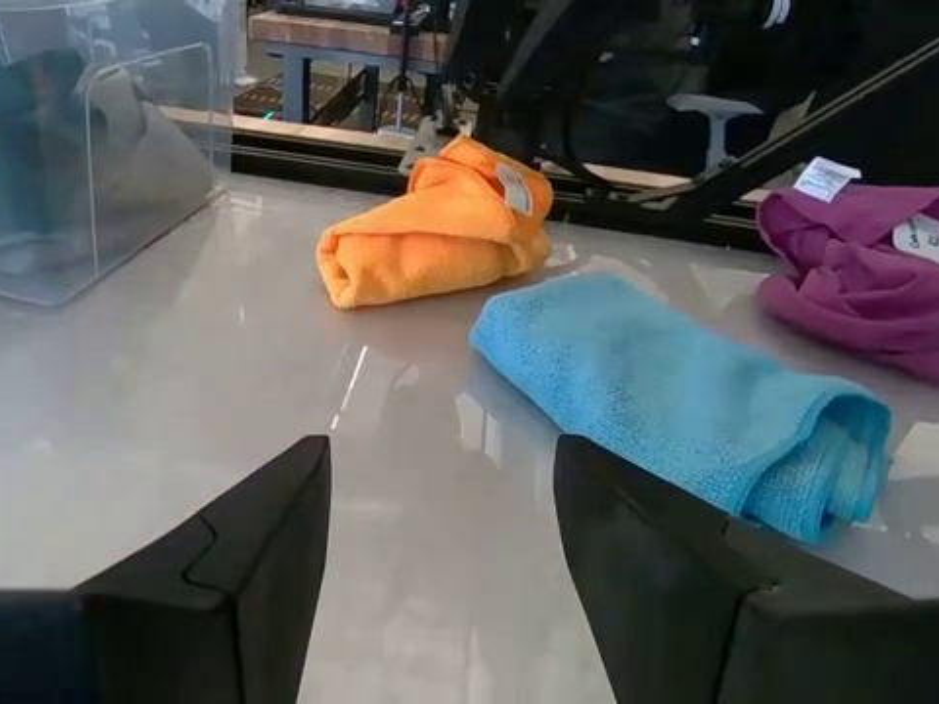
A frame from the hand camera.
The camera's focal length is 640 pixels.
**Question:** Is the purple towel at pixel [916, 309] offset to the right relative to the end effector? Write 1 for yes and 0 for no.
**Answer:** 1

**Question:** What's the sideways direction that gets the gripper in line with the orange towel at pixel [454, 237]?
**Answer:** right

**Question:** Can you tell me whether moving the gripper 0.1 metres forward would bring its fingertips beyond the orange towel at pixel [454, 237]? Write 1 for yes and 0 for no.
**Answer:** 0

